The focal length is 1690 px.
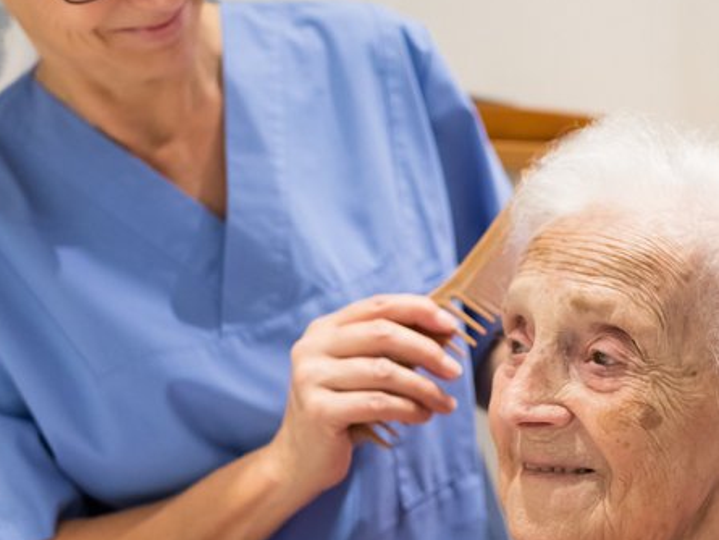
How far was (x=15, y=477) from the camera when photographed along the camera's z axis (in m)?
1.55

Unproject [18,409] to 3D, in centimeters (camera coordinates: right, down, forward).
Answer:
(-32, 13, 160)

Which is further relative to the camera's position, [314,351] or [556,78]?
[556,78]

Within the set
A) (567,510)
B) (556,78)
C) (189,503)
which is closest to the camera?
(567,510)

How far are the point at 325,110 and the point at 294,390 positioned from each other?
14.0 inches

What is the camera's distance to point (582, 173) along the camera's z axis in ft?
4.53

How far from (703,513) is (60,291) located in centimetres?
63

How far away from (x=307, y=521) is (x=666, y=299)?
48cm

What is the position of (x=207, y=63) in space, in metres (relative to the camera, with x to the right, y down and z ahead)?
(-0.15, -0.20, 1.67)

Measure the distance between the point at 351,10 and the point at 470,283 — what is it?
0.39 meters

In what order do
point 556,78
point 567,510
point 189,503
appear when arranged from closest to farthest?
point 567,510 → point 189,503 → point 556,78

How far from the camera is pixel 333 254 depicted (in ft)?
5.36

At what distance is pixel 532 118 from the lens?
197 centimetres

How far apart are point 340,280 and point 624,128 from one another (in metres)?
0.34

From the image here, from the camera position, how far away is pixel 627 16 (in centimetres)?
223

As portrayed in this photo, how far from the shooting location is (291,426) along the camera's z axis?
1.46m

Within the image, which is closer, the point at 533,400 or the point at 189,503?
the point at 533,400

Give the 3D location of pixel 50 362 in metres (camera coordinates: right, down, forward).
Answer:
(-0.29, 0.09, 1.59)

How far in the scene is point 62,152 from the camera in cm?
162

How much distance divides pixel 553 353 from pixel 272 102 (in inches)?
19.2

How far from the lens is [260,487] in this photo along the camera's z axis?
150cm

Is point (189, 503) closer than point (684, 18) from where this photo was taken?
Yes

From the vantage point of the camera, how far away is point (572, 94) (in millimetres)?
2202
